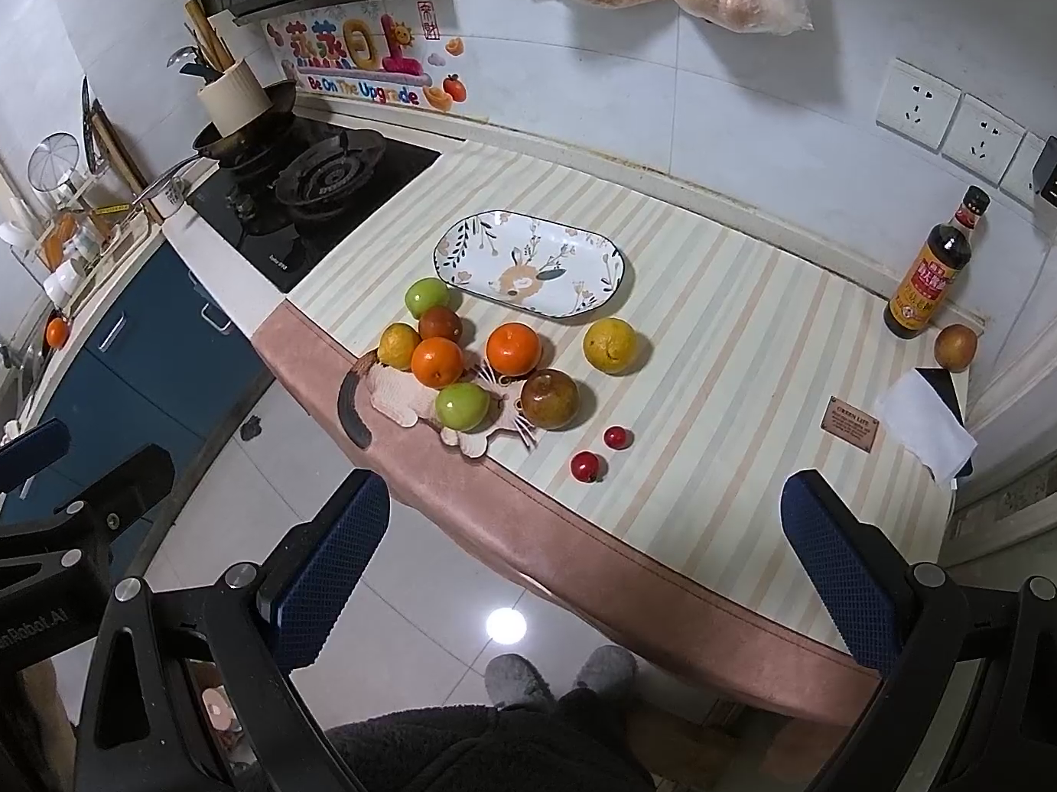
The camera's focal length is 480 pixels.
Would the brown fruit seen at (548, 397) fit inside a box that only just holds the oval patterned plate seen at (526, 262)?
yes
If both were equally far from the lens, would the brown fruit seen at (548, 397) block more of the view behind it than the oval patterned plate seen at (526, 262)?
no
